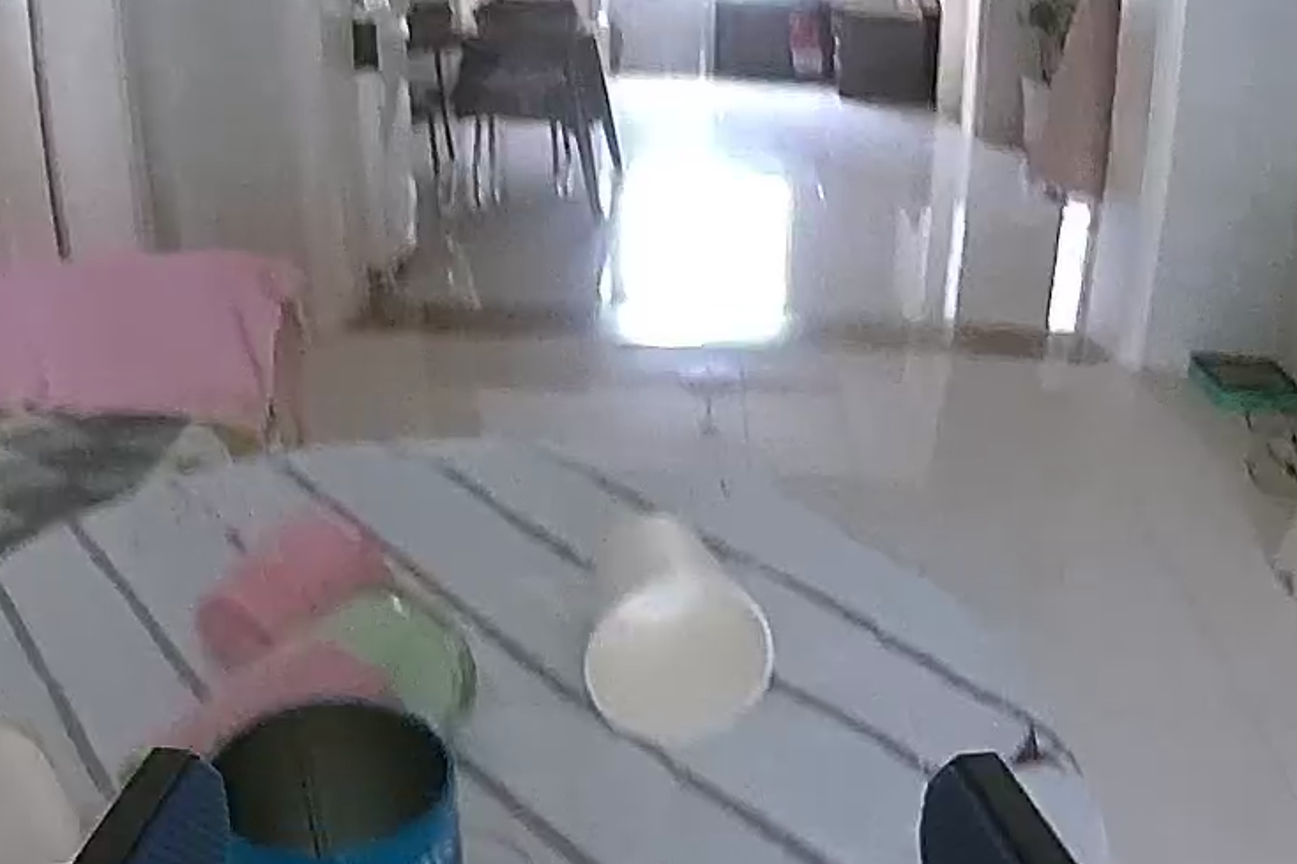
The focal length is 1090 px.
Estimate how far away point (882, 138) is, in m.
4.631
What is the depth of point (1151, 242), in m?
2.442
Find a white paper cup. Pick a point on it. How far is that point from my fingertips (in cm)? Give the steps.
Where the fingertips would meet: at (577, 786), depth ~ 12.9 cm
White paper cup: at (681, 651), depth ~ 40.6 cm
Ahead = object depth - fingertip depth = 40.6 - 12.9 = 27.7 cm
Right of the fingertips ~ 4.1 cm
Down from the fingertips ~ 2.6 cm
Straight-line distance = sqrt(ahead**2 + right**2 + down**2) = sqrt(27.7**2 + 4.1**2 + 2.6**2) = 28.1 cm
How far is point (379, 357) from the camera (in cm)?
286.3
